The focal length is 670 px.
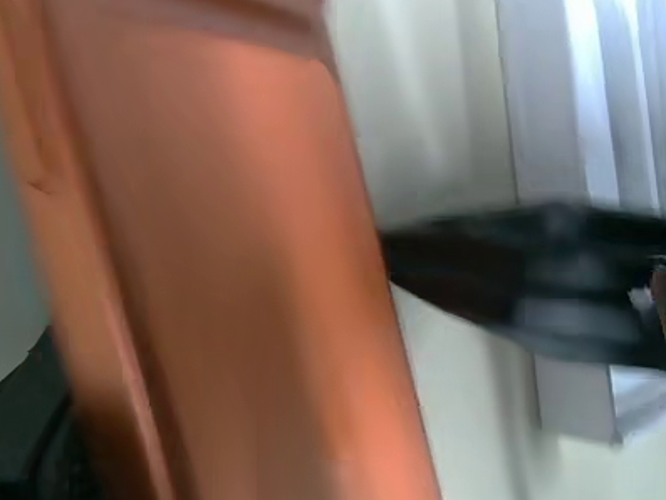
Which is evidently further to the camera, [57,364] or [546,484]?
[546,484]

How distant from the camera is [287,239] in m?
0.11

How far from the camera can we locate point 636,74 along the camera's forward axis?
0.24 meters

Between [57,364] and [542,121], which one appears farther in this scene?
[542,121]

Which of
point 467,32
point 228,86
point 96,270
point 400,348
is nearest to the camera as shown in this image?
point 96,270

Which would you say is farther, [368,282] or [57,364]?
[368,282]

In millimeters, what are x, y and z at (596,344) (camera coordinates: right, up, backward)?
(52, -19, -129)

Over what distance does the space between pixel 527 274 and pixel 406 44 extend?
70mm

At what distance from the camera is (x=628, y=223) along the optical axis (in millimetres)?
132

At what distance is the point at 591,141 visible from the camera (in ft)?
0.61

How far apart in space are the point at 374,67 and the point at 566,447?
0.428ft

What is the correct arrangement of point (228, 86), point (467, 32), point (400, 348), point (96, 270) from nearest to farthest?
point (96, 270), point (228, 86), point (400, 348), point (467, 32)

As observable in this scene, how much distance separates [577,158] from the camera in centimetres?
18.1

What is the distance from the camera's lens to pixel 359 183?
0.13m

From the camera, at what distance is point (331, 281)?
0.12 meters

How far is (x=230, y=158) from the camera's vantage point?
9.3 centimetres

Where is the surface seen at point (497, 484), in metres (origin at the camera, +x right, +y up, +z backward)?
(0.044, -0.063, -0.178)

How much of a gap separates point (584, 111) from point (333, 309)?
4.39 inches

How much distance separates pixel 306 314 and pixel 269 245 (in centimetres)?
1.4

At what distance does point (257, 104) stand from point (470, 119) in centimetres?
9.4

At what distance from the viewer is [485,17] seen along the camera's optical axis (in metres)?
0.19

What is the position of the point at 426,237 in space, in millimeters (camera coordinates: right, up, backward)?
(20, 3, -139)

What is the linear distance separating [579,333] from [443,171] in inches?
2.34
